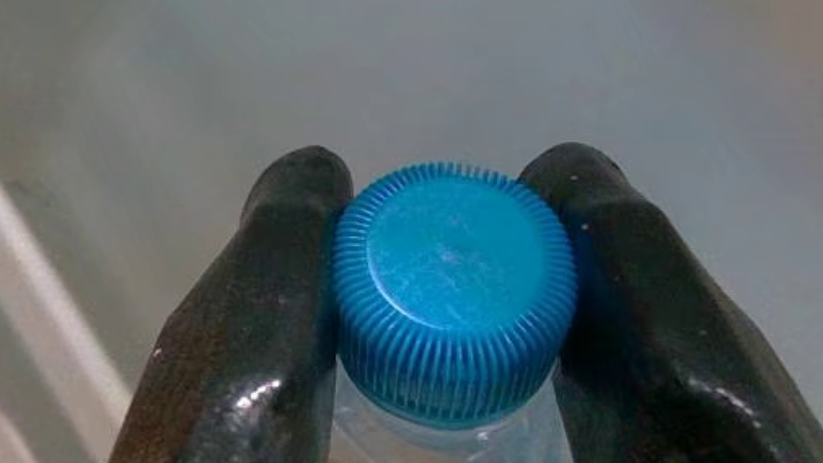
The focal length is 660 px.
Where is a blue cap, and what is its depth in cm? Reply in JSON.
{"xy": [452, 313], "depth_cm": 6.9}
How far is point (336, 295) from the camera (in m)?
0.071
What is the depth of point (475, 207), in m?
0.079
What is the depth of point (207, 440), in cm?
5.6
